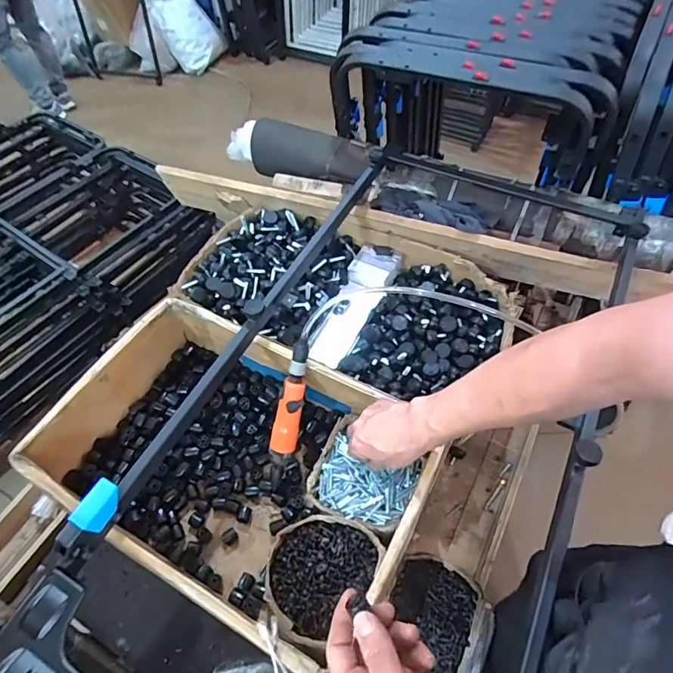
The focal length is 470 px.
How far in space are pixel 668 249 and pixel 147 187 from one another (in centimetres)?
180.6

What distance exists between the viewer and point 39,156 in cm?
208.7

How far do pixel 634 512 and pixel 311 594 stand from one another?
1.644 ft

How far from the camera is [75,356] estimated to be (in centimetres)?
155.4

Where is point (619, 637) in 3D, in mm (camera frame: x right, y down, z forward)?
(195, 208, 331)

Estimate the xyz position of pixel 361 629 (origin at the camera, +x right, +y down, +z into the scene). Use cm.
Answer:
(2.2, 25.8, 41.5)

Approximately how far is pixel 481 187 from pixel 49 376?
4.647 ft

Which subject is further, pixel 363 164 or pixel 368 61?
pixel 363 164

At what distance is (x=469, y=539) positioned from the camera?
76.8cm

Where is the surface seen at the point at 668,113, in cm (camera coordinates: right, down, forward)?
(57.8, -39.0, 82.7)

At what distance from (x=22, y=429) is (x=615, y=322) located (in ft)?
5.45

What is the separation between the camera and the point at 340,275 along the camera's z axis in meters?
0.94

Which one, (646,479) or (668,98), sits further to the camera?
(668,98)

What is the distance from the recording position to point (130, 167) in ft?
5.85

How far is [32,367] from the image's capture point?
1450 millimetres

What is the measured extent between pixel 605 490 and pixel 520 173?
2.18 metres

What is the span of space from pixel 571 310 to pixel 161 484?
0.89 meters

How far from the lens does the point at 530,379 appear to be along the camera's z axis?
1.519 ft

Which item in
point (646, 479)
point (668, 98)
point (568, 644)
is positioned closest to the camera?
point (568, 644)

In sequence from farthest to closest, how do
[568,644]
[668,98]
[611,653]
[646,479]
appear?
[668,98] > [646,479] > [568,644] > [611,653]

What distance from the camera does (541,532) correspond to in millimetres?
1017

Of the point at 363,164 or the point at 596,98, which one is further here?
the point at 363,164

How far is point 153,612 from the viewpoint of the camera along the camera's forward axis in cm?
79.9
